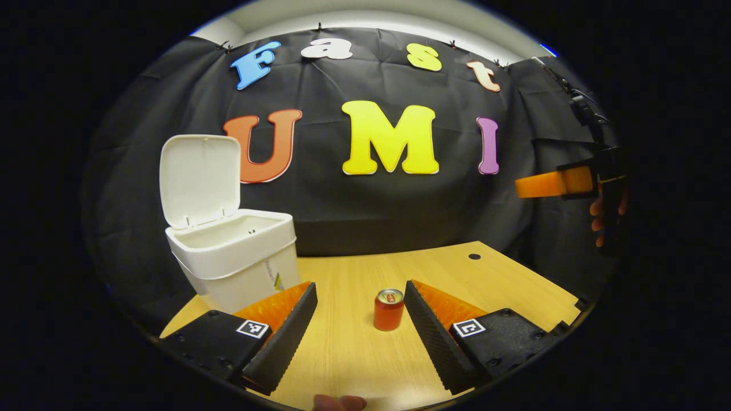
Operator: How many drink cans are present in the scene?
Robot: There is one drink can in the scene.
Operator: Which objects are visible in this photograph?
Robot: The photograph shows a wooden table, a red can, a white bin with an open lid, colourful letters on a black curtain, grippers with orange parts, and part of a hand.
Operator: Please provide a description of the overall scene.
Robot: A wide-angle view shows a light wooden table positioned before a black curtain, with a can standing between the two jaws of a gripper and a white lidded container to the left. Large colourful letters on the curtain spell "Fast UMI". Another device with an orange tip is held by a hand at the right.
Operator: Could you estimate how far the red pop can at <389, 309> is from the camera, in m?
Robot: ~0.305 m
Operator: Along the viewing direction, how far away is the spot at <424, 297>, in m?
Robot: ~0.110 m
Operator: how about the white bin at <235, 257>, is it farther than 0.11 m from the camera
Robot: Yes
